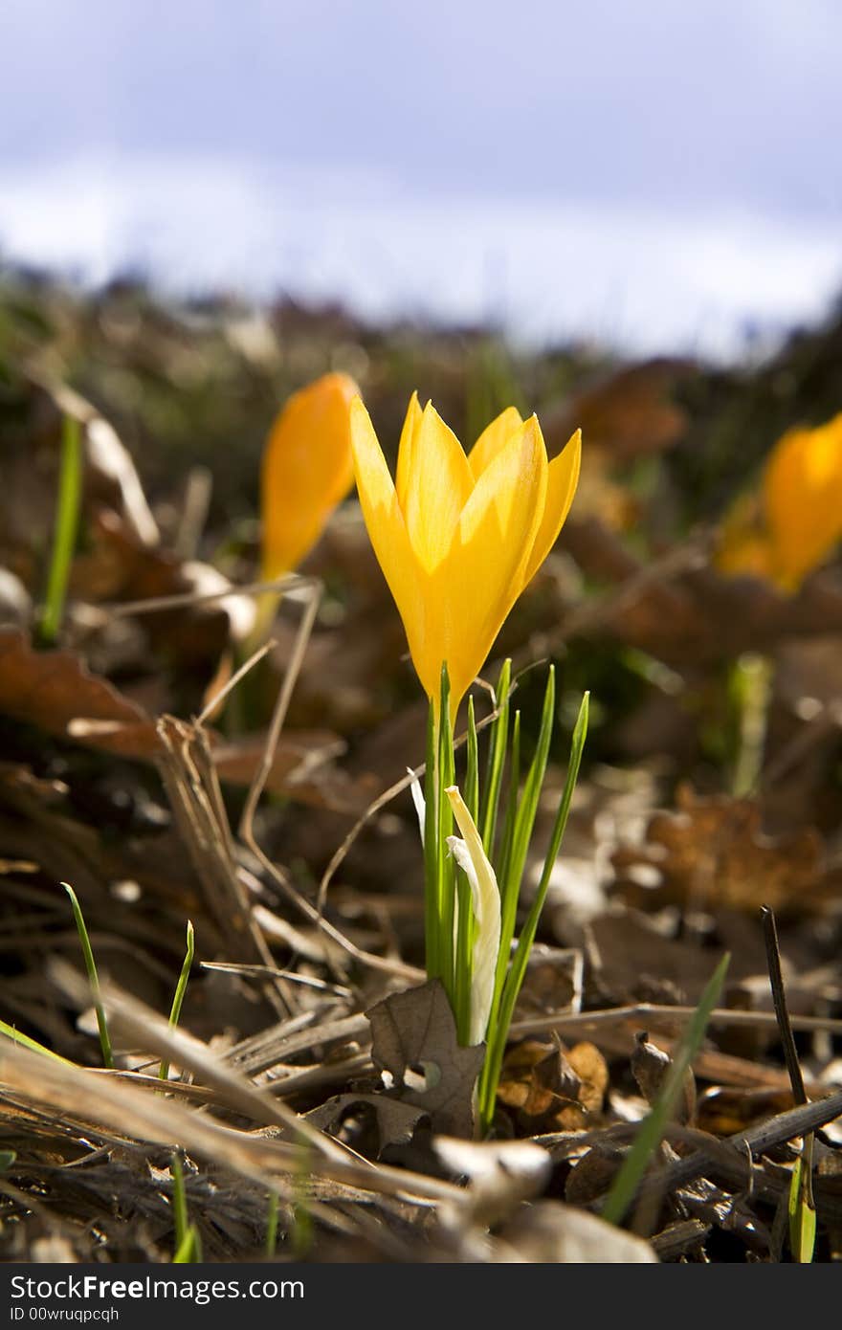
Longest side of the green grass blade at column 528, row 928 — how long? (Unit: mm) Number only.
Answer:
62
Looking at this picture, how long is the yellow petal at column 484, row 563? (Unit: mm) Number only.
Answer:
39
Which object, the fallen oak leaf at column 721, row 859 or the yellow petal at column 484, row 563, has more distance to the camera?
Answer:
fallen oak leaf
